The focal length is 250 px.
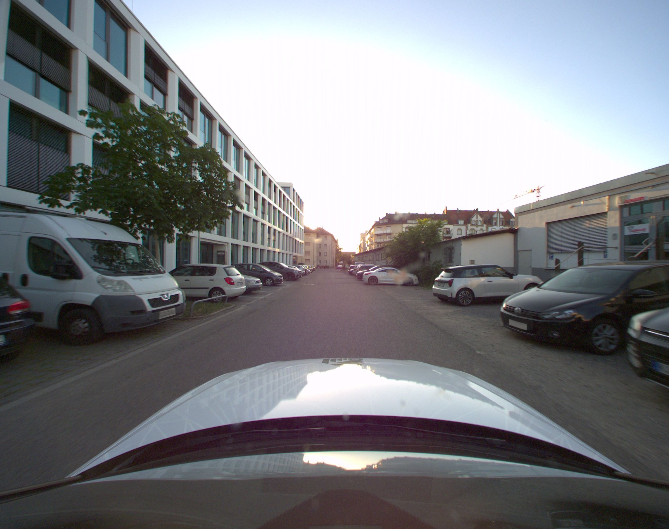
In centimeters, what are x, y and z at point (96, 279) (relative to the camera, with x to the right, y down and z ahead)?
(-457, 30, 471)

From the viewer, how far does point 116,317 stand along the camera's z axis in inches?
185

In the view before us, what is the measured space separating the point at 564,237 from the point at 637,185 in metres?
3.51

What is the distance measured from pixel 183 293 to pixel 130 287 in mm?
1288

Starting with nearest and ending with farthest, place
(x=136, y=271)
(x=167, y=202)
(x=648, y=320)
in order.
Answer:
(x=648, y=320), (x=136, y=271), (x=167, y=202)

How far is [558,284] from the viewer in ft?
17.6

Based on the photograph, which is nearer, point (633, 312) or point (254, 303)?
point (633, 312)

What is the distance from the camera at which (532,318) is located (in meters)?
4.80

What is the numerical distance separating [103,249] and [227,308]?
349 centimetres

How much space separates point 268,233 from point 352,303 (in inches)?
1156

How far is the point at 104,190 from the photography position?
6.14 meters

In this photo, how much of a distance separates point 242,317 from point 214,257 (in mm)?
18858

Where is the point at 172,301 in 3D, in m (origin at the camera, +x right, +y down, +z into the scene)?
(-3.92, 0.88, 5.87)

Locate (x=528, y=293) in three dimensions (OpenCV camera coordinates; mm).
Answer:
(4006, 639, 5298)

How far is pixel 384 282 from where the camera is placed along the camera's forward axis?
2032 centimetres

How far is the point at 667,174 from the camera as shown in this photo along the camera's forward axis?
30.0 feet

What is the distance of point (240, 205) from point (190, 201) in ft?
5.54

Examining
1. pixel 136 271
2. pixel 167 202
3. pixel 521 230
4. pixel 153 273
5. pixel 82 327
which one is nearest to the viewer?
pixel 82 327

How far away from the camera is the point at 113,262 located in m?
6.52

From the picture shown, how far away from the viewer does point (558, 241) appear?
13342 millimetres

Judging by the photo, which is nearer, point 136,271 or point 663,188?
point 136,271

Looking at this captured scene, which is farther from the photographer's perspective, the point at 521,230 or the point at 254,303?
the point at 521,230

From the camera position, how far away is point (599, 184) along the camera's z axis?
37.0 ft
